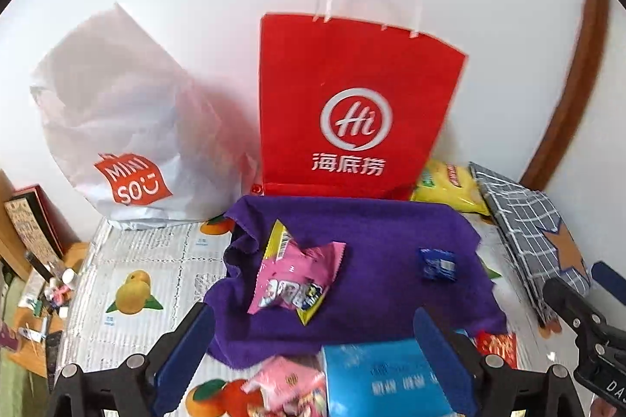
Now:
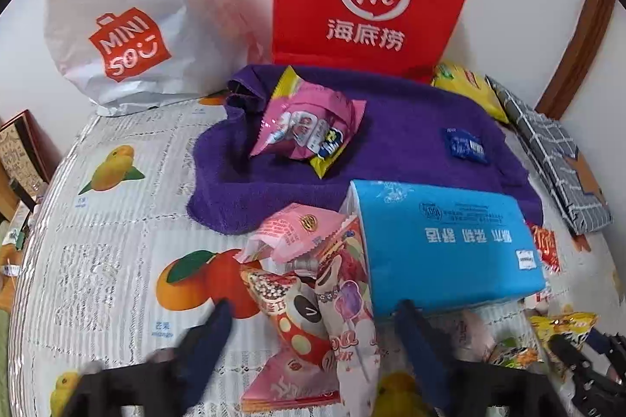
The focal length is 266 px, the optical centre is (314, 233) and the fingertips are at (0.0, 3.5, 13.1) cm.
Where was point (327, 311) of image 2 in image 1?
out of view
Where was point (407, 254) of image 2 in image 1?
[356, 405]
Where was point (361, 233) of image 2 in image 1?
[325, 390]
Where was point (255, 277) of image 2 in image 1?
[257, 415]
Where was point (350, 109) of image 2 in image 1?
[330, 257]
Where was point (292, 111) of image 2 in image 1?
[279, 280]
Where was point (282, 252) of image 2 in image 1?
[274, 399]
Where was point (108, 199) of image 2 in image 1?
[134, 323]
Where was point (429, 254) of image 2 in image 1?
[373, 402]
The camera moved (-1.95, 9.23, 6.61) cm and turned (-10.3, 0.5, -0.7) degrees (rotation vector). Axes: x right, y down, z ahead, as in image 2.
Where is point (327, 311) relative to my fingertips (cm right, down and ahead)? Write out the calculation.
In image 1: out of view, so can't triangulate
Depth ≈ 11.6 cm
Right of the camera = (x − centre x) × depth / focal length = (327 − 314) × 11.6 / 266 = 0.6 cm
Down from the camera = (y − centre y) × depth / focal length = (311 − 233) × 11.6 / 266 = 3.4 cm
From the fingertips = (right, down, depth) − fingertips = (0.6, 3.4, 11.6) − (0.0, 3.5, 13.1) = (0.6, -0.1, -1.5) cm
If I closed now, would that point be between the fingertips? yes
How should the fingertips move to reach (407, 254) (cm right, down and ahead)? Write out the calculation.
In image 1: (356, 405)
Lens distortion: too large to triangulate
Depth ≈ 13.8 cm
Right of the camera ≈ 5.0 cm
Down from the camera ≈ 1.1 cm
From the fingertips = (right, down, depth) − fingertips = (5.0, 1.1, 13.8) − (0.0, 3.5, 13.1) = (5.0, -2.4, 0.7) cm
If I closed now, would that point be between the fingertips? no
